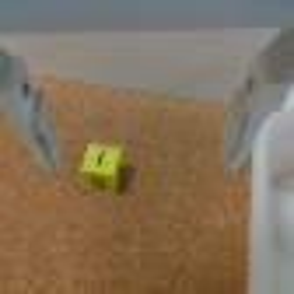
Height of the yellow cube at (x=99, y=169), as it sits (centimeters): 3.6
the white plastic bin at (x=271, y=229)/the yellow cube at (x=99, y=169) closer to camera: white plastic bin
